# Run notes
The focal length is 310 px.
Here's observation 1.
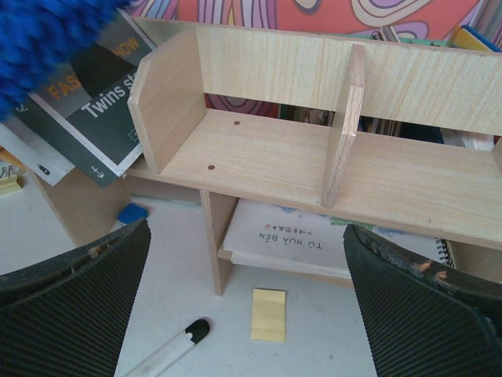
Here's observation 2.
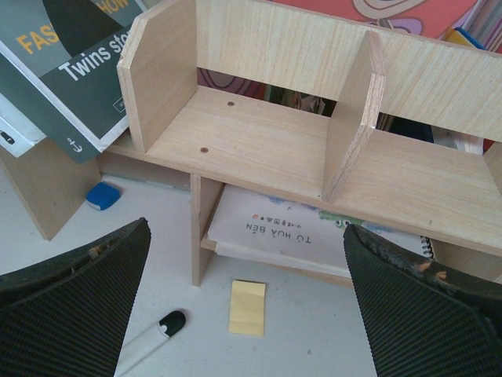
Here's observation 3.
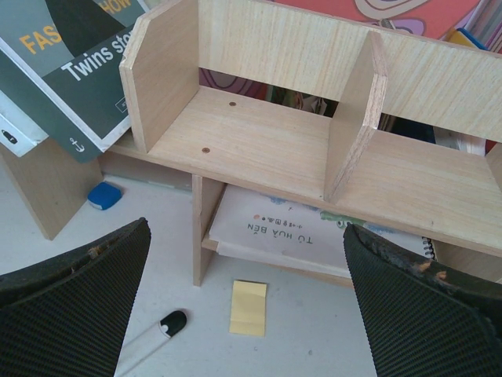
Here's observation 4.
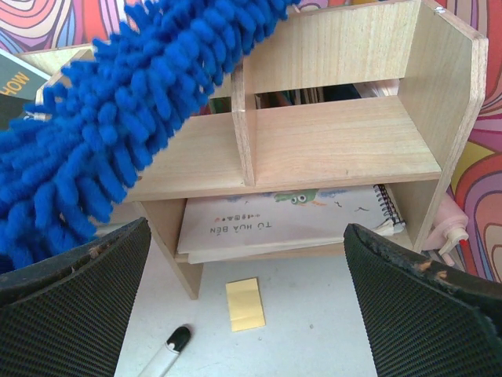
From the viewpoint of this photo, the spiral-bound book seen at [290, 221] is 41.8cm away.
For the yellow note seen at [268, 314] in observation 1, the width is 5.1cm.
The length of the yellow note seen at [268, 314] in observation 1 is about 7.6cm.
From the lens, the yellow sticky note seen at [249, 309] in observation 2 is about 46.1cm away.
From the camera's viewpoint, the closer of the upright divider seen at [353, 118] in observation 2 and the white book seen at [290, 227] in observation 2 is the upright divider.
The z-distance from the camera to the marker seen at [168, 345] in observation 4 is 44.6cm.
